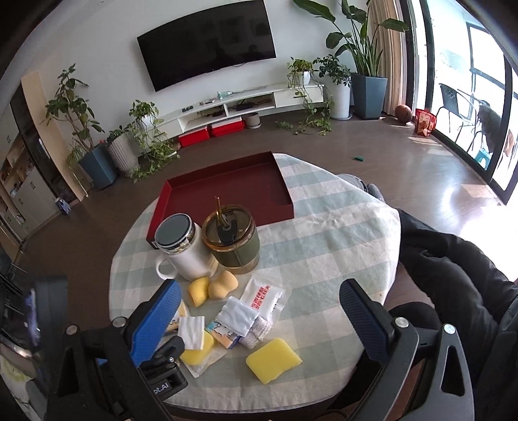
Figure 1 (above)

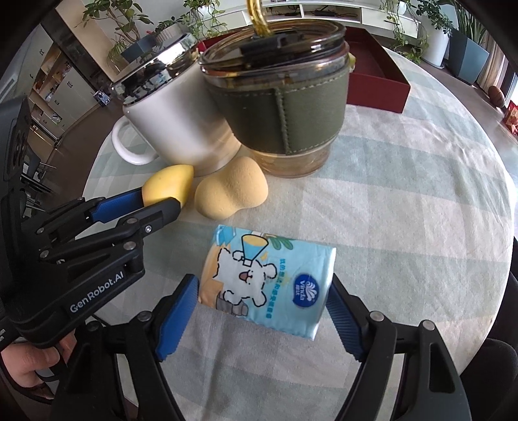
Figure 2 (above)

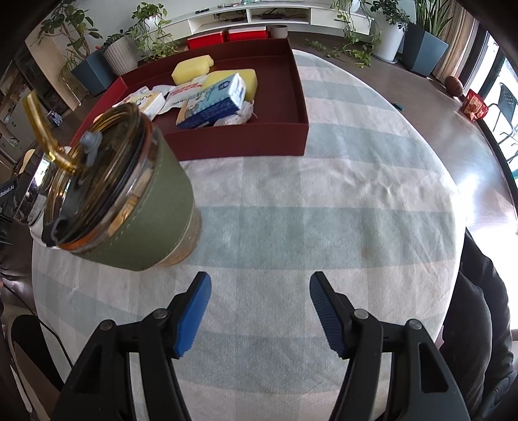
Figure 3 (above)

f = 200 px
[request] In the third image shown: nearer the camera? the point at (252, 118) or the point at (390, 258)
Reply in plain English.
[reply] Depth-wise, of the point at (252, 118) and the point at (390, 258), the nearer is the point at (390, 258).
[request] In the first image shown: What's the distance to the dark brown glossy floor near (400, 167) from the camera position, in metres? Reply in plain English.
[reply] The dark brown glossy floor near (400, 167) appears at a camera distance of 1.19 metres.
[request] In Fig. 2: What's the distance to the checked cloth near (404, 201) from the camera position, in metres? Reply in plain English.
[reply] The scene depth at the checked cloth near (404, 201) is 0.13 metres.
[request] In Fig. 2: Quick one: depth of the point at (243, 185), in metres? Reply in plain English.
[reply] The estimated depth of the point at (243, 185) from the camera is 0.13 metres.
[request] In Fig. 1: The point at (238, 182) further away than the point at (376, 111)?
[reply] No
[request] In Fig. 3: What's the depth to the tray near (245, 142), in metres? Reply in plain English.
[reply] The distance between the lens and the tray near (245, 142) is 0.17 metres.
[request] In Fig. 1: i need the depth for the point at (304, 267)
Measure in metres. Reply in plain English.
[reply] In camera coordinates, the point at (304, 267) has a depth of 0.35 metres.
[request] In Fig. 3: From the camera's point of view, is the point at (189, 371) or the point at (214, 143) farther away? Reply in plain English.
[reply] Ranking the point at (214, 143) and the point at (189, 371) by depth, the farther comes out as the point at (214, 143).
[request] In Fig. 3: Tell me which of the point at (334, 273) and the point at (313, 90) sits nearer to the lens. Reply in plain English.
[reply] Of the point at (334, 273) and the point at (313, 90), nearest the camera position is the point at (334, 273).
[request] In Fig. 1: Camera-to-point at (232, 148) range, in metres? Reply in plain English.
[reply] The range from the camera to the point at (232, 148) is 1.72 metres.
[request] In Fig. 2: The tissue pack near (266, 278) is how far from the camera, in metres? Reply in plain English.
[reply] From the lens, the tissue pack near (266, 278) is about 0.10 metres away.
